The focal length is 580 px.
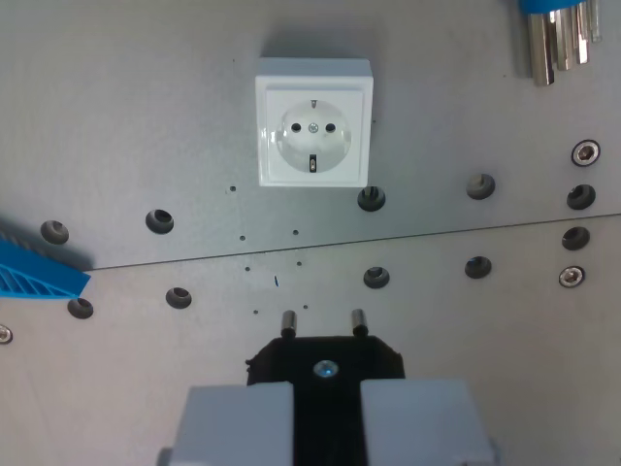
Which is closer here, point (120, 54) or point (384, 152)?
point (120, 54)

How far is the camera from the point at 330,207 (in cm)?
38.3

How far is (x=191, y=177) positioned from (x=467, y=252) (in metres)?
0.191

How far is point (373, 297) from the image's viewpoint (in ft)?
1.374

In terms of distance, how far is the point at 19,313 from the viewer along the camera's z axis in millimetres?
425

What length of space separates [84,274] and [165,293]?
5.5 centimetres

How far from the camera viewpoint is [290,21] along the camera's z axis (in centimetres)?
32.9

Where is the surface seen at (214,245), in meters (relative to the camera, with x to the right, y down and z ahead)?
(-0.067, 0.005, 0.397)

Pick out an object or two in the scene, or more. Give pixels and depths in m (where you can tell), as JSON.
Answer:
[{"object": "tabletop", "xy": [115, 116], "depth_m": 0.356}, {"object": "white socket", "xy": [313, 122], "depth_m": 0.320}, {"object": "black plug", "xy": [324, 362]}]

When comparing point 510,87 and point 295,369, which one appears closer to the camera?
point 295,369

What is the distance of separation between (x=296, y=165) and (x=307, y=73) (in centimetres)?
4.9

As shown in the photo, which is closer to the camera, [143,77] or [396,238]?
[143,77]

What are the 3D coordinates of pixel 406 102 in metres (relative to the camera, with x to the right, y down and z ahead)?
(0.055, -0.081, 0.351)

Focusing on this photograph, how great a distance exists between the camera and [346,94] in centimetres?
29.8

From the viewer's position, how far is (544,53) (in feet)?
1.078

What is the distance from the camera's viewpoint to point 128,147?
36.5 centimetres

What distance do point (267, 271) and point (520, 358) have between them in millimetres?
205

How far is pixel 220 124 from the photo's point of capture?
357mm
